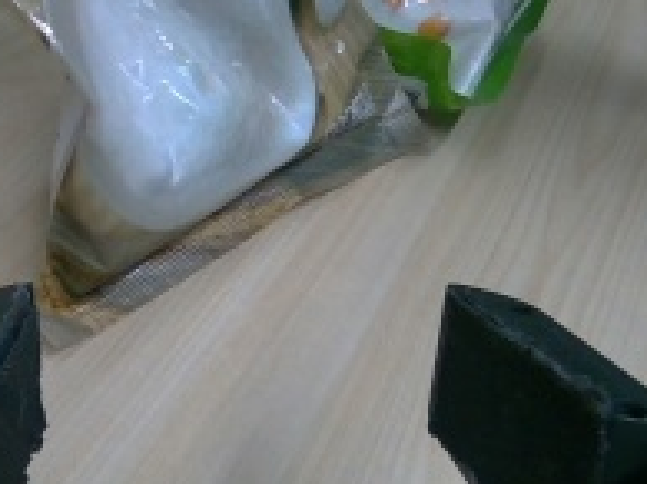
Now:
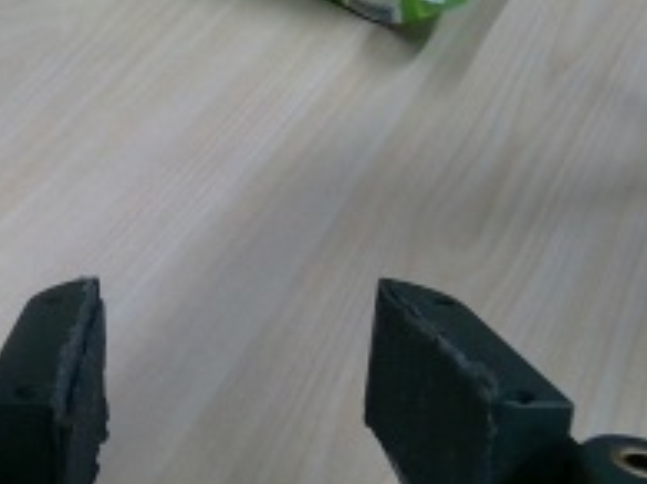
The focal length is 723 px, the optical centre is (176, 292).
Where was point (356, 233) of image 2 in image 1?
[384, 358]
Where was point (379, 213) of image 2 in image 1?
[408, 334]
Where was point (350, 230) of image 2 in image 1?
[377, 353]
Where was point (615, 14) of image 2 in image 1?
[642, 106]
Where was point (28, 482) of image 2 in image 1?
on the gripper
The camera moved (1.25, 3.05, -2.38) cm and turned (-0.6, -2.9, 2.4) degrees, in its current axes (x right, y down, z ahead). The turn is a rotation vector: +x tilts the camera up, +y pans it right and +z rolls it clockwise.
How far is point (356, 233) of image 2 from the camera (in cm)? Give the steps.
Match in image 1: (384, 358)
Lens distortion: small
Without the rotation = (384, 358) rotated by (0.6, 2.9, -2.4) degrees = (427, 342)
Shift in y = 342 − 233 = 109 px
Pixels from centre = 342 − 292 = 50 px
Depth = (focal length × move down − pixels from centre × move ahead) / shift = (723 × 3.05 − 50 × (-2.38)) / 109 = (2205.15 − (-119)) / 109 = 2324.15 / 109 = 21.3 cm
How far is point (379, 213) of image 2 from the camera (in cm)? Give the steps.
Match in image 1: (408, 334)
Lens distortion: small
Without the rotation = (408, 334) rotated by (0.6, 2.9, -2.4) degrees = (450, 316)
Shift in y = 316 − 213 = 103 px
Pixels from centre = 316 − 292 = 24 px
Depth = (focal length × move down − pixels from centre × move ahead) / shift = (723 × 3.05 − 24 × (-2.38)) / 103 = (2205.15 − (-57.12)) / 103 = 2262.27 / 103 = 22.0 cm
